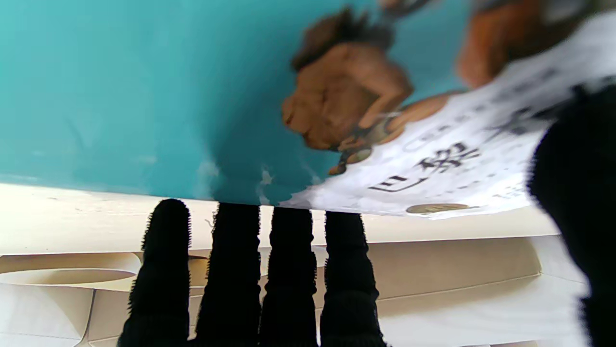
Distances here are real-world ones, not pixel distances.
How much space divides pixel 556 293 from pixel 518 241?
0.10 m

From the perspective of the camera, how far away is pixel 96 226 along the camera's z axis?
0.21 m

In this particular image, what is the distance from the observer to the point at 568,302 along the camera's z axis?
1.529ft

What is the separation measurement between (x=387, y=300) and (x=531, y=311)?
254 millimetres

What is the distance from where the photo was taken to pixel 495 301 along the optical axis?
426 mm

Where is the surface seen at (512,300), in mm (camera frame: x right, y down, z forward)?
(358, 212, 434)

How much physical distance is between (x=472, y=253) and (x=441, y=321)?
0.14 m

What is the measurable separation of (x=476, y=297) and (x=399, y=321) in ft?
0.46

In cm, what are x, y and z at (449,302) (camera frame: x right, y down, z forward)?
(24.2, 20.7, 41.7)

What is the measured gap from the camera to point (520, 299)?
438 millimetres

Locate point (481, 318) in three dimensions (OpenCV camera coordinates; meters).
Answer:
(0.291, 0.230, 0.412)

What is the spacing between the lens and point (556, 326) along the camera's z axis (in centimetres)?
44.6

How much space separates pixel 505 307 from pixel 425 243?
0.15 meters

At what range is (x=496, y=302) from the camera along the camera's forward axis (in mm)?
426

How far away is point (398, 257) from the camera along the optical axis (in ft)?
1.47

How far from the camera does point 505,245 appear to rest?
482 mm

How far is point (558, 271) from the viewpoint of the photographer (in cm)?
48.7

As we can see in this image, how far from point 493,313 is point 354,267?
0.47 m
